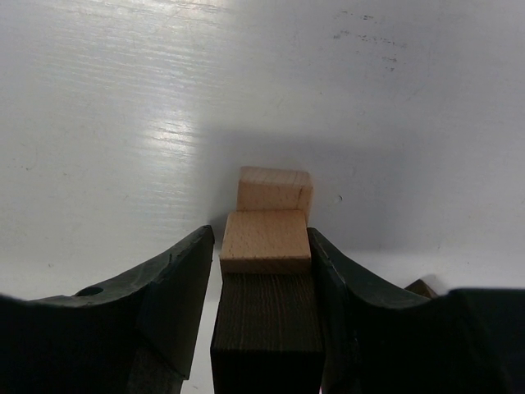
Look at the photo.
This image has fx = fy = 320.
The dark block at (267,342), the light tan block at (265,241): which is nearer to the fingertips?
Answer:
light tan block
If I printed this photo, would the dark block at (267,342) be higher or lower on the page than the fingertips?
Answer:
lower
